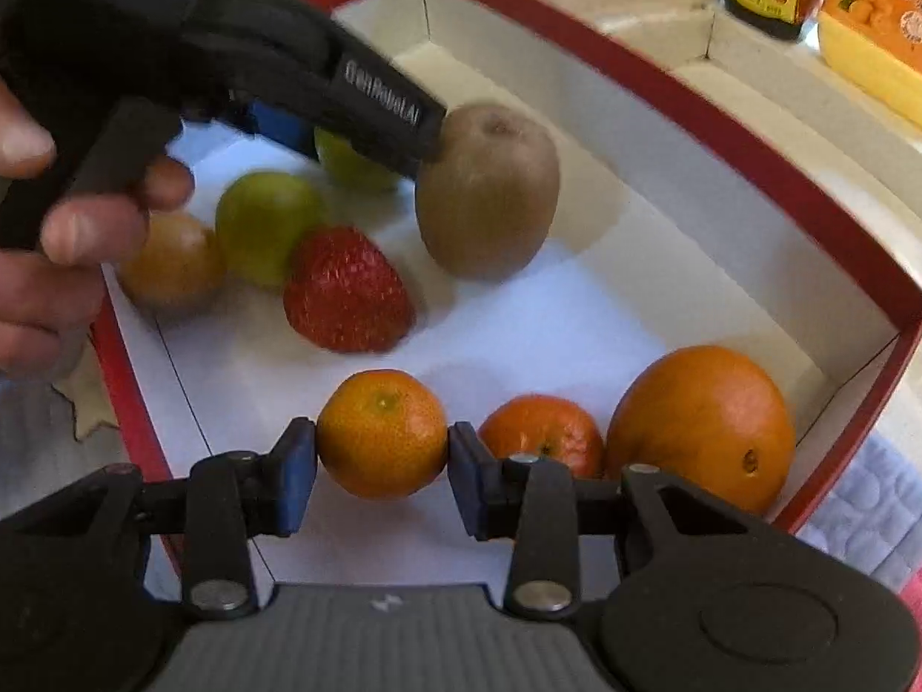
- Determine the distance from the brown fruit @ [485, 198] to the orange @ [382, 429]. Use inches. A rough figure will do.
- 3 in
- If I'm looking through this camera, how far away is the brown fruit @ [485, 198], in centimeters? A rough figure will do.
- 17 cm
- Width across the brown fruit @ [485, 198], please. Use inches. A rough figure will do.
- 2 in
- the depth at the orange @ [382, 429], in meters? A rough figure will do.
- 0.12 m
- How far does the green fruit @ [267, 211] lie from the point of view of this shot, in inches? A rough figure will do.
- 8 in
